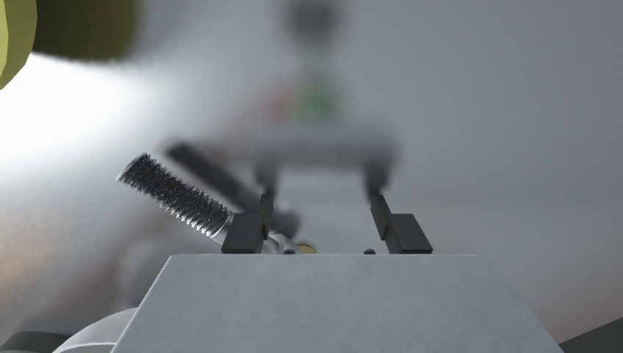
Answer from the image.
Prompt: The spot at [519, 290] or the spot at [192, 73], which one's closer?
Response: The spot at [192, 73] sits closer.

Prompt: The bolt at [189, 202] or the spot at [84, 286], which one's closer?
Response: The bolt at [189, 202] sits closer.

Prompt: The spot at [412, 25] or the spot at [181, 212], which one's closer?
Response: The spot at [412, 25] sits closer.

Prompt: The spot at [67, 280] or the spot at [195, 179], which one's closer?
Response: The spot at [195, 179] sits closer.

